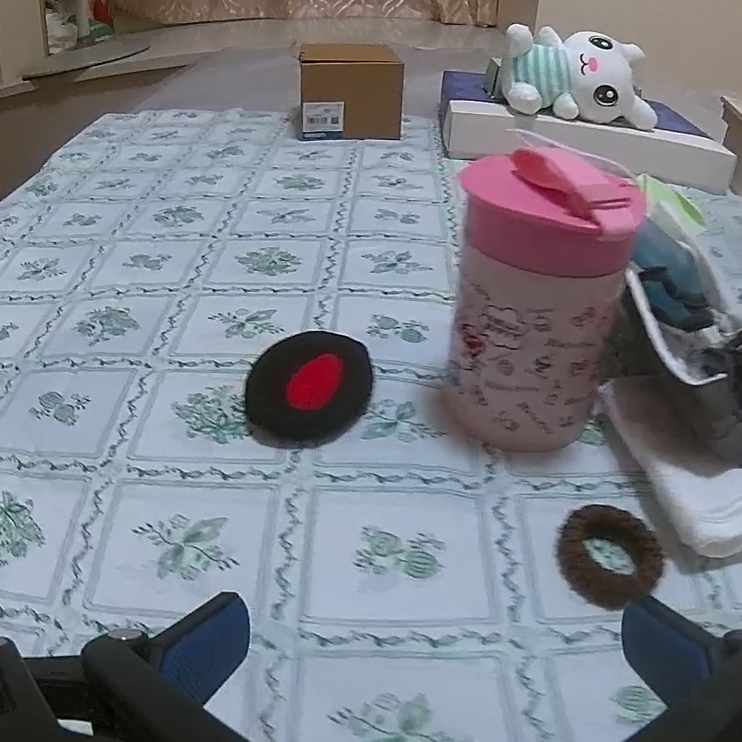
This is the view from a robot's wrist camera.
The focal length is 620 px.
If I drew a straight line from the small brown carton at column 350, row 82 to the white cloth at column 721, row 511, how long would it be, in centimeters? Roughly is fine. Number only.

62

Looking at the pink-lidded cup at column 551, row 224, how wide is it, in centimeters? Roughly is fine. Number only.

8

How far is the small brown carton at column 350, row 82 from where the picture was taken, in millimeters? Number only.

621

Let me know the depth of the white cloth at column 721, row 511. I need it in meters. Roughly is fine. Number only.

0.27

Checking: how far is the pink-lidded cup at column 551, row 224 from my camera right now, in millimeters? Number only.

238

